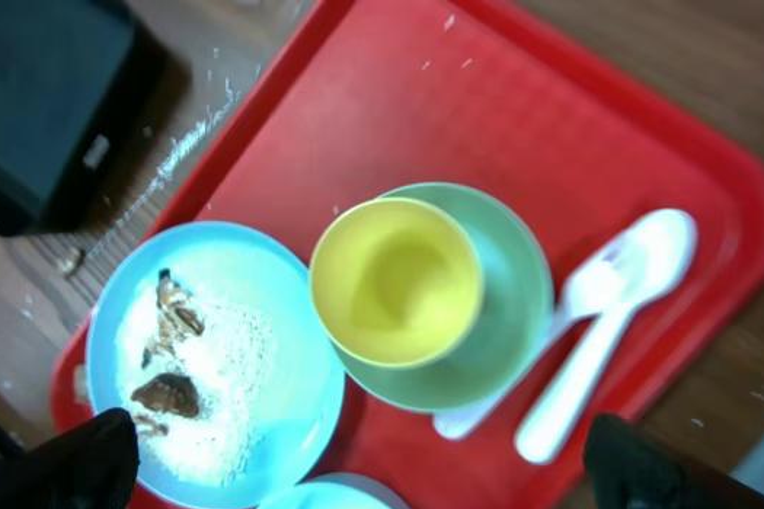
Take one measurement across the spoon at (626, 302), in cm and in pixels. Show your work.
Actual size ~ 15.8 cm
Endpoints: (540, 463), (677, 210)
Apparent size = sqrt((677 - 540)**2 + (463 - 210)**2) = 288 px
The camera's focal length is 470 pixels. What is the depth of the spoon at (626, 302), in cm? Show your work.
Distance from the camera = focal length * actual size / apparent size = 470 * 15.8 / 288 = 25.8 cm
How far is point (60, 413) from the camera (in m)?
0.335
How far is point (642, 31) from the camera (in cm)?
27.3
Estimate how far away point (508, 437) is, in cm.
27.7
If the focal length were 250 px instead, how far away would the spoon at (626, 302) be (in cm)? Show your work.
Distance from the camera = focal length * actual size / apparent size = 250 * 15.8 / 288 = 13.7 cm
